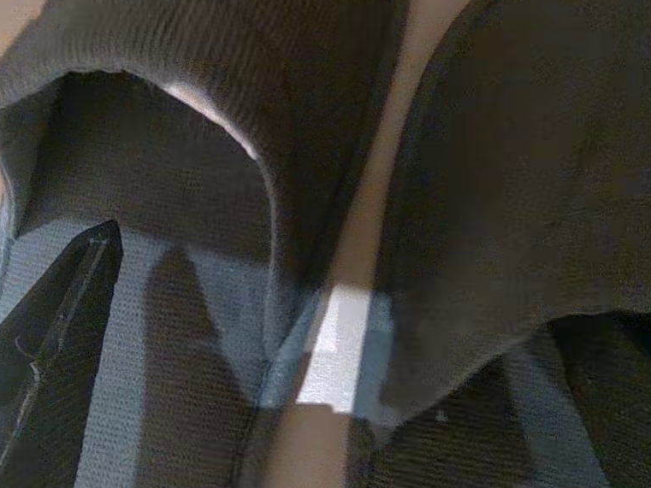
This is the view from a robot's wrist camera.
The camera is separated from the surface at 132,385 by 0.14 m.
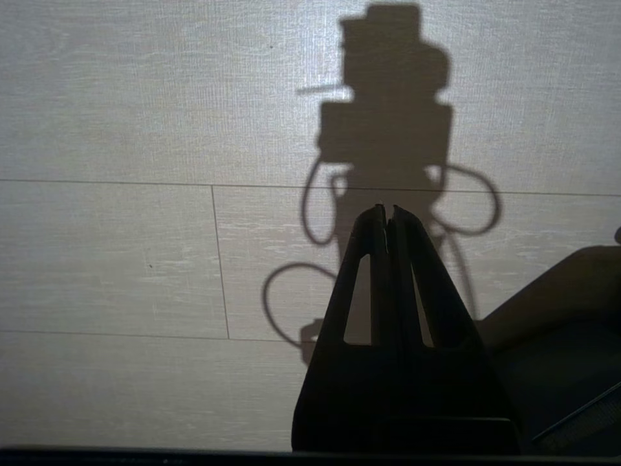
The camera is separated from the surface at 471,146 by 0.41 m.
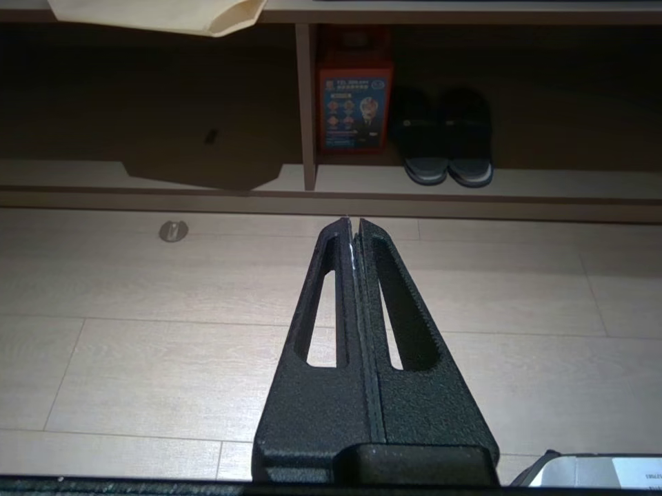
The camera is separated from the surface at 182,197 by 0.90 m.
